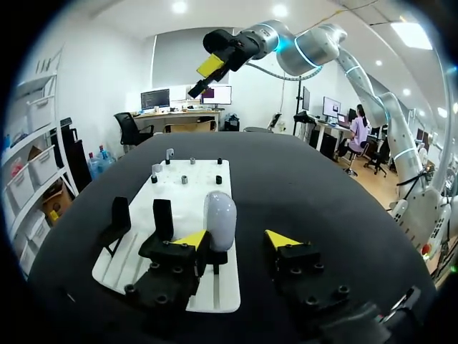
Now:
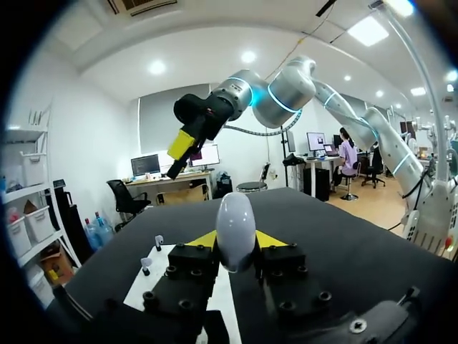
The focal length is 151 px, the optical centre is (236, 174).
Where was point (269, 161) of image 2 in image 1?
[280, 112]
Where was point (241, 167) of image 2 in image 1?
[251, 112]
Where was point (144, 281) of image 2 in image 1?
[150, 189]
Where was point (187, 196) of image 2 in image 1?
[195, 128]
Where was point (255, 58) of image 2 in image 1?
[287, 13]
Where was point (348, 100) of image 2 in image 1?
[372, 81]
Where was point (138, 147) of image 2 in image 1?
[149, 82]
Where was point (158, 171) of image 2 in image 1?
[167, 105]
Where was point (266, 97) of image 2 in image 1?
[291, 47]
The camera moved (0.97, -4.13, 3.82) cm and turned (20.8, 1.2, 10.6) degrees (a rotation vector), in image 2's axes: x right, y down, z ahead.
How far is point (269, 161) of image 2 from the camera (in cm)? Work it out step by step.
Match in image 1: (280, 112)
Lens distortion: too large to triangulate
Depth: about 297.6 cm
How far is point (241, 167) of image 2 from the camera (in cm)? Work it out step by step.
Match in image 1: (251, 112)
Lens distortion: small
Corrected for the turn = (251, 112) rotated by (-20.8, -1.2, -10.6) degrees = (241, 168)
Disparity in y = 168 - 167 = 1 px, too small to triangulate
Depth: about 293.2 cm
